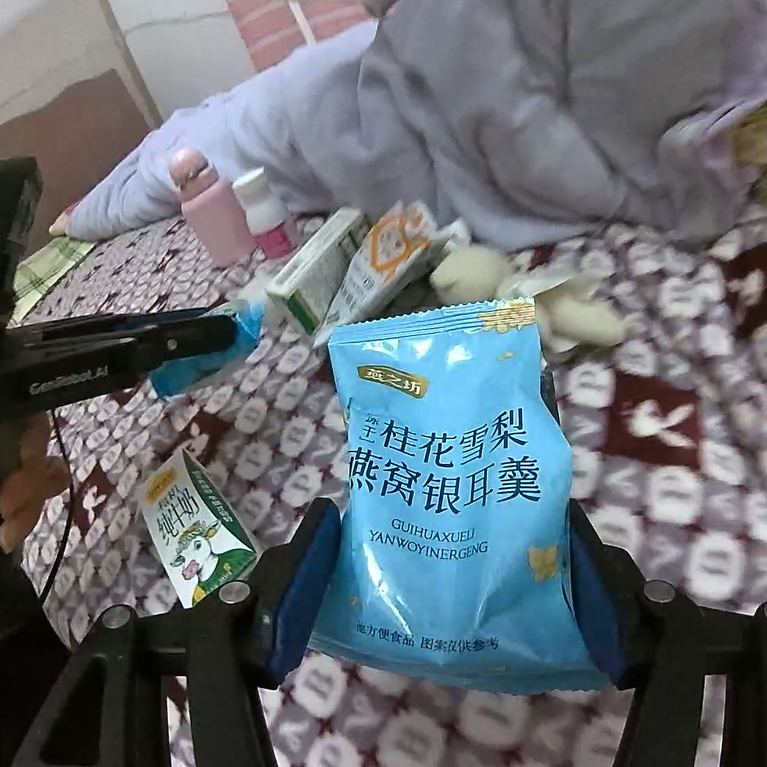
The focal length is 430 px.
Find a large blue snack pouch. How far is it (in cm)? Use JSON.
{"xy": [451, 575], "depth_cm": 9.2}
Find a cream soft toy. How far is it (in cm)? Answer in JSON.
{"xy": [574, 318], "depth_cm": 21.5}
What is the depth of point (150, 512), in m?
0.201
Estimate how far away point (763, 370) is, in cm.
17.6
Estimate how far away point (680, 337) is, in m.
0.208
